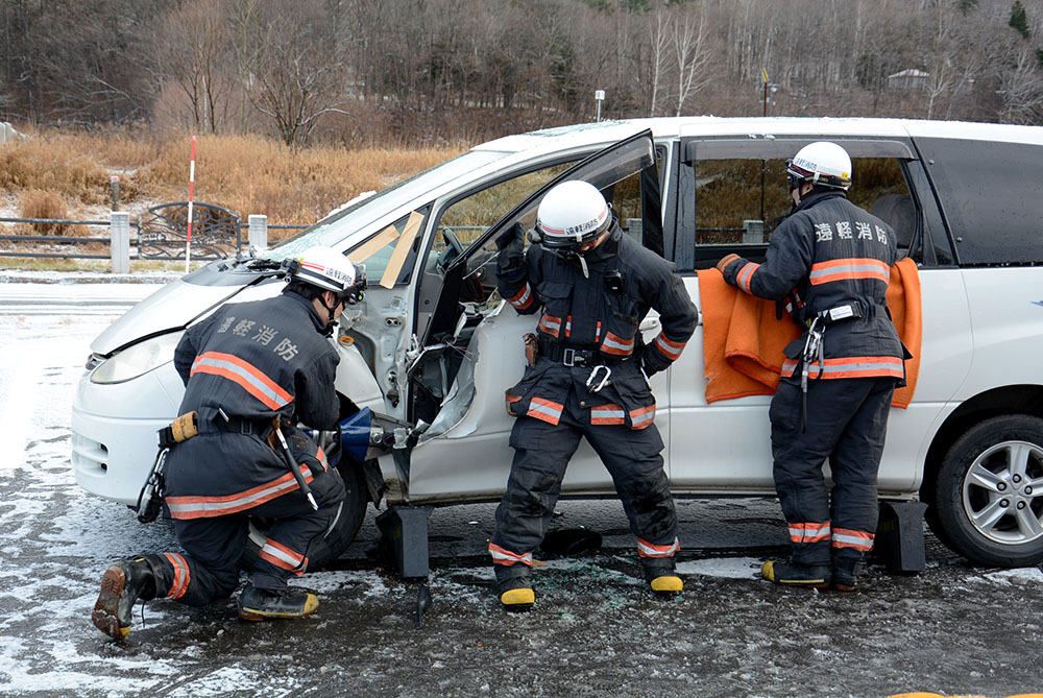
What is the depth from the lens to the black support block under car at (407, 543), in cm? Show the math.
Opposite edges: (404, 506), (404, 579)
Physical span parallel to the image plane ≈ 32.3 cm
Span in pixels = 579 - 506 = 73 px
Focal length ≈ 960 px
Depth = focal length · physical span / span in pixels = 960 · 32.3 / 73 = 424.8 cm
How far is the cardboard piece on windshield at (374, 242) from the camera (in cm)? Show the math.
Opposite edges: (351, 261), (396, 229)
Physical span parallel to the image plane ≈ 24.4 cm
Span in pixels = √((396 - 351)² + (261 - 229)²) = 55 px
Depth = focal length · physical span / span in pixels = 960 · 24.4 / 55 = 425.9 cm
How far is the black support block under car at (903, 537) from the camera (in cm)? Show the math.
Opposite edges: (901, 502), (901, 574)
Physical span parallel to the image plane ≈ 33.7 cm
Span in pixels = 574 - 502 = 72 px
Depth = focal length · physical span / span in pixels = 960 · 33.7 / 72 = 449.3 cm
